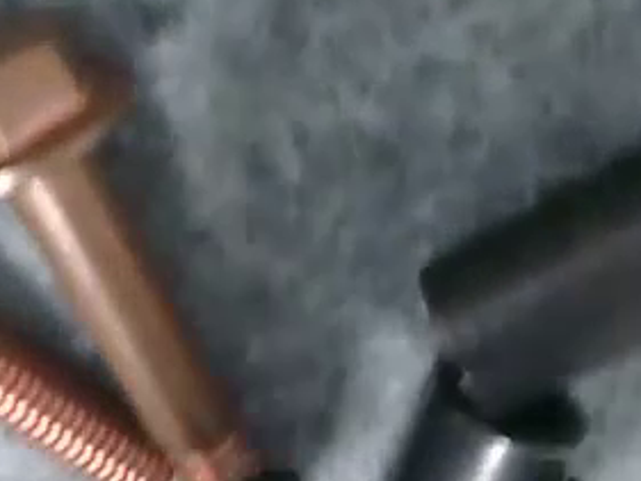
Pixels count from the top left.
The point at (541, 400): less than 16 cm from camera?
Yes.

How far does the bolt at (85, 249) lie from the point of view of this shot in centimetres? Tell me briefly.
The distance between the lens and the bolt at (85, 249) is 10.2 cm.

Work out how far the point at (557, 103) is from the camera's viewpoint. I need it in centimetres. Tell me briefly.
From where the picture was taken, the point at (557, 103) is about 10.6 cm away.

